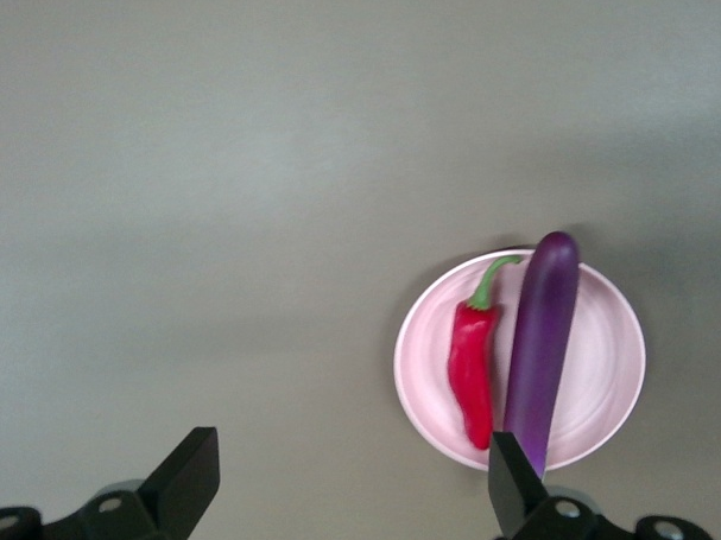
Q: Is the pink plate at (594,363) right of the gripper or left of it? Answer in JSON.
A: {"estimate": "right"}
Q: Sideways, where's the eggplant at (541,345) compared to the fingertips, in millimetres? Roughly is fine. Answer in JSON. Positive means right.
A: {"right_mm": 125}
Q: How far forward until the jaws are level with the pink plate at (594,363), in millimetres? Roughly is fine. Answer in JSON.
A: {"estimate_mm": 216}
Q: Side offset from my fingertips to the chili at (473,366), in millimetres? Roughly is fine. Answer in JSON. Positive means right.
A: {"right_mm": 81}
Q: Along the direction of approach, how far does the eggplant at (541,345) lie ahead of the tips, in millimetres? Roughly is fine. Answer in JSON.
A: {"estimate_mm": 173}
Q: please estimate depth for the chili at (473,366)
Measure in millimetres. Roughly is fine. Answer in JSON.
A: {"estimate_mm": 365}
